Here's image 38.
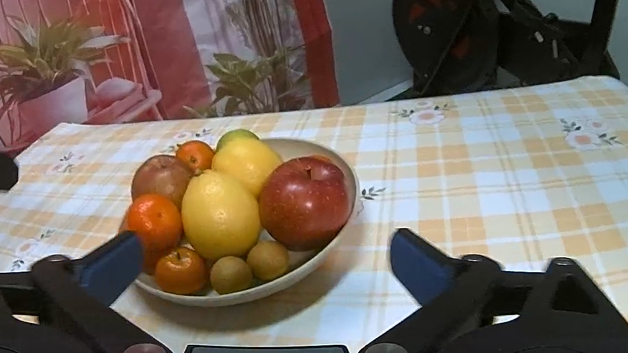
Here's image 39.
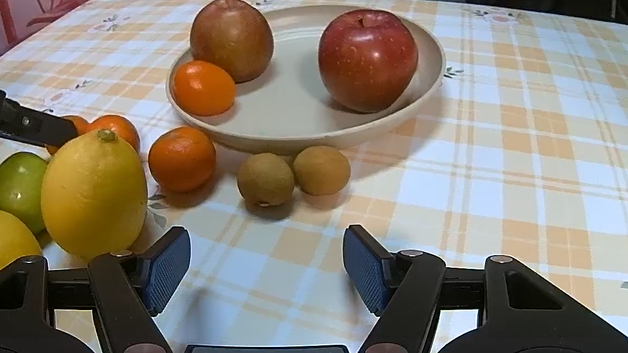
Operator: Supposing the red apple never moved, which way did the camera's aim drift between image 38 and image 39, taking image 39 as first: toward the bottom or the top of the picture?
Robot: The top
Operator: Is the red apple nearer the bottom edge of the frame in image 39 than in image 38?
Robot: No
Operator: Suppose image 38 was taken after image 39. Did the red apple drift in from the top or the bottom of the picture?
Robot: The top
